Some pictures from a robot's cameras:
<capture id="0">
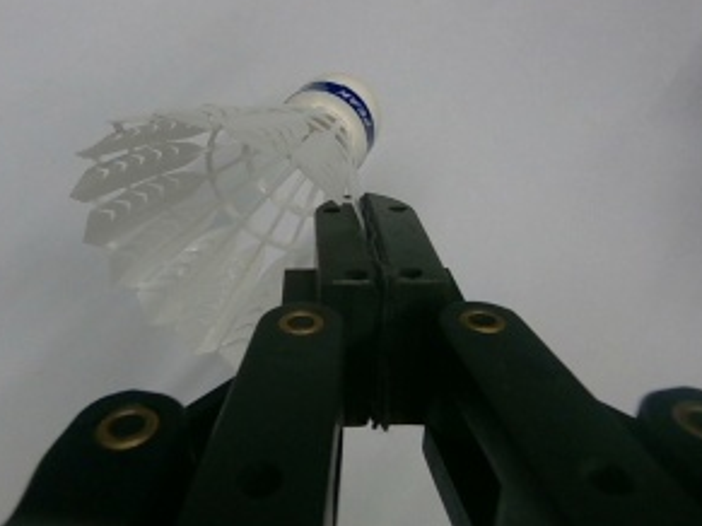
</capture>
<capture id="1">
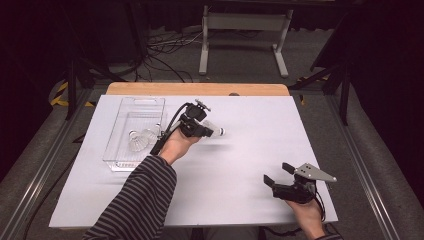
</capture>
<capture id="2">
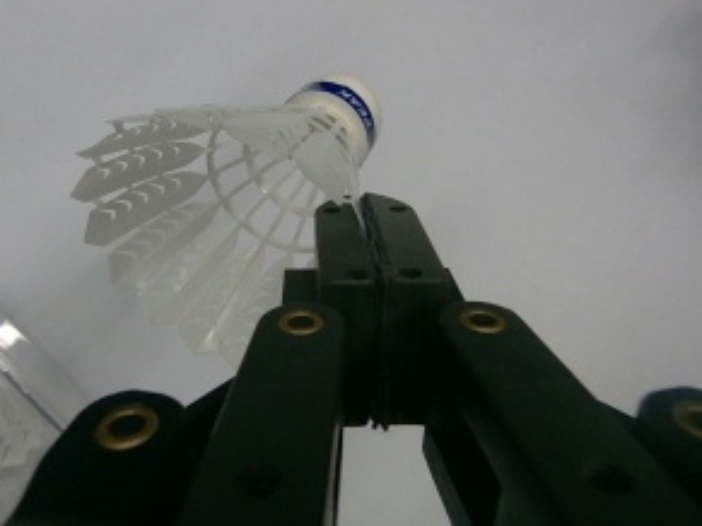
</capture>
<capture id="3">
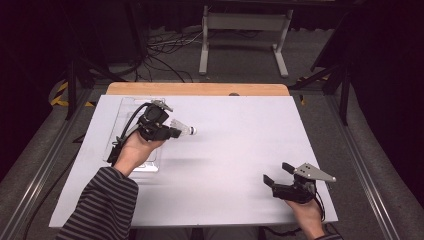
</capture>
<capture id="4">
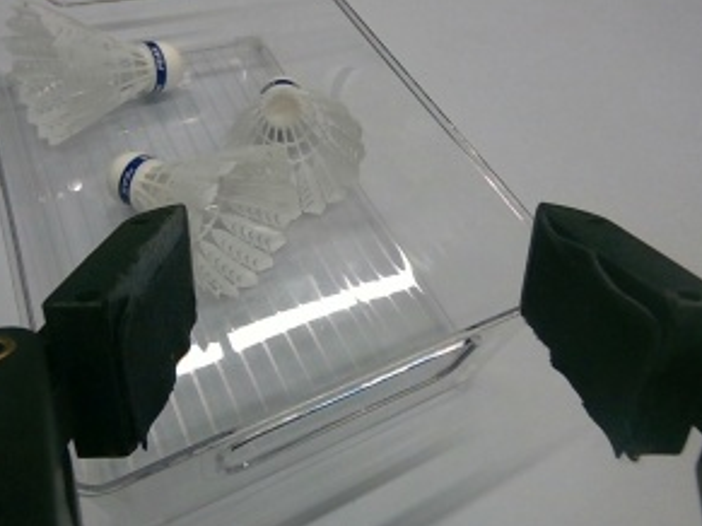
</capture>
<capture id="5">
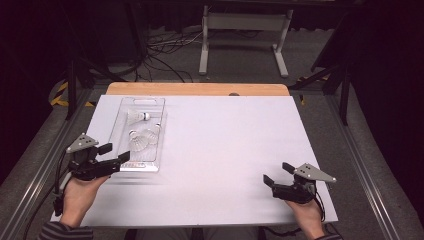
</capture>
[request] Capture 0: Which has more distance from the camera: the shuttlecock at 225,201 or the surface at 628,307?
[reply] The surface at 628,307.
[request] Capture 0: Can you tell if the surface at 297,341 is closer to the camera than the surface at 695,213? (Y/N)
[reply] Y.
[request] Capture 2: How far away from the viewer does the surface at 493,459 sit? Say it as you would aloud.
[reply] Six centimetres.
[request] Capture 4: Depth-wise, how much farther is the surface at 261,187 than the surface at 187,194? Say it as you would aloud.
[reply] Five centimetres.
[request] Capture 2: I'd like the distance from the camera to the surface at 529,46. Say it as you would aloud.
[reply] Thirty-two centimetres.
